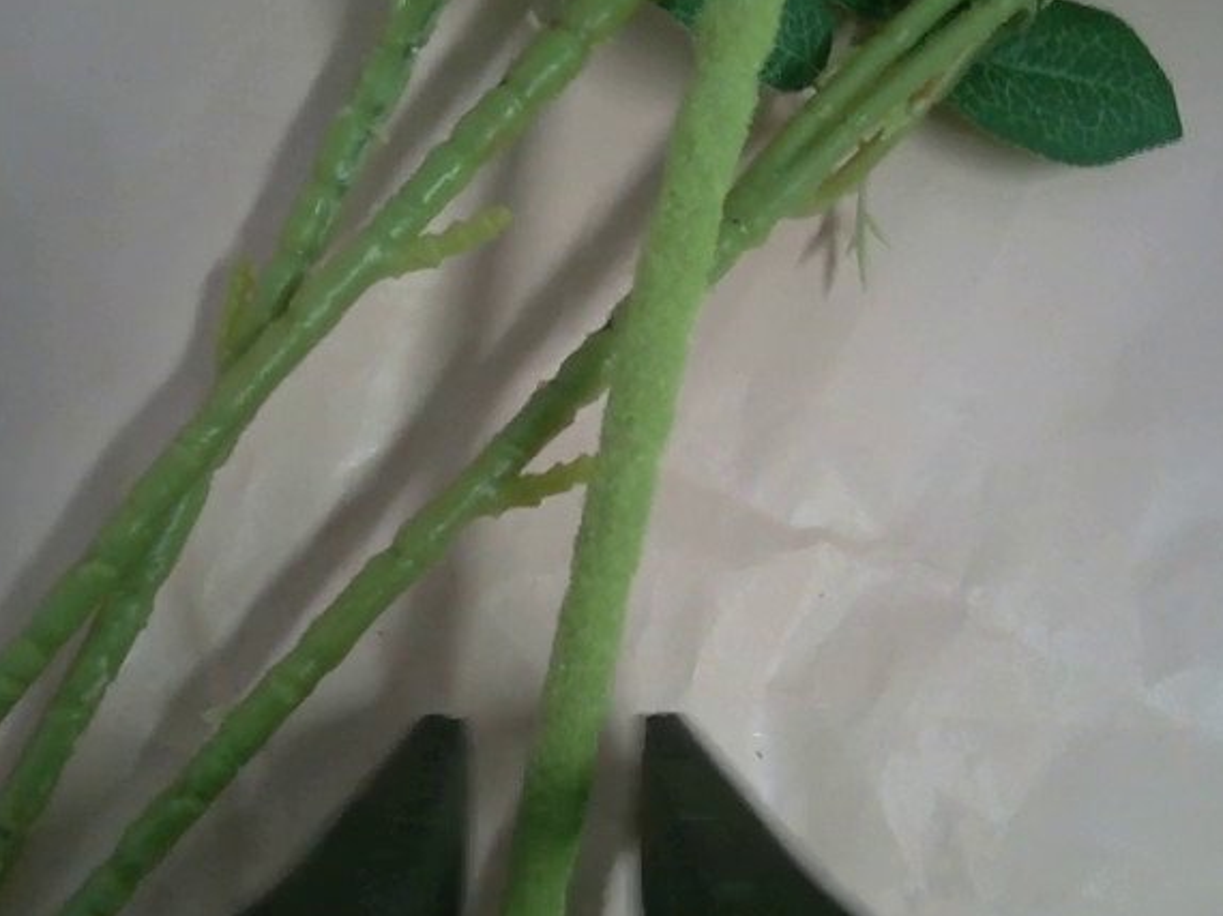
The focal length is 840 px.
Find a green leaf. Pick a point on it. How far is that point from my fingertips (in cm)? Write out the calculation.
Where the fingertips would meet: at (552, 766), depth ~ 9.5 cm
Green leaf: at (1073, 91), depth ~ 11.9 cm
Forward = object depth - fingertip depth = 11.9 - 9.5 = 2.4 cm
Right of the fingertips ~ 7.5 cm
Down from the fingertips ~ -8.7 cm
Total distance = sqrt(forward**2 + right**2 + down**2) = sqrt(2.4**2 + 7.5**2 + (-8.7)**2) = 11.7 cm
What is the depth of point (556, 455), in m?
0.10
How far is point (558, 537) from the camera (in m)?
0.10
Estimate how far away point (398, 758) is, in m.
0.08
